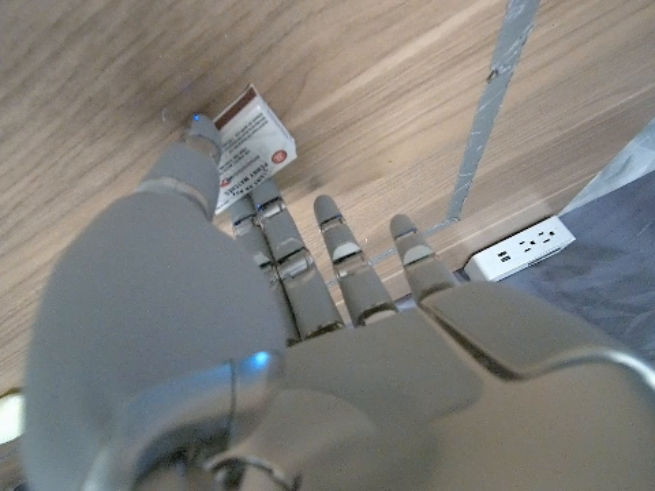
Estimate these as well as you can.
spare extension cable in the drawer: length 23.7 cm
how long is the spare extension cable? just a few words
23.7 cm
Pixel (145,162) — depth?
approx. 131 millimeters
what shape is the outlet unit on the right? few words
Long rectangular block
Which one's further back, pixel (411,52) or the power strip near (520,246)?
the power strip near (520,246)
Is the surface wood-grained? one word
Yes
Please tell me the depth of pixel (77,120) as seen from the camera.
approx. 104 millimeters
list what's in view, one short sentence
A grey robotic hand, a small printed matchbox-like packet, a wood-grain surface with grey tape, a white power strip and dark grey fabric.
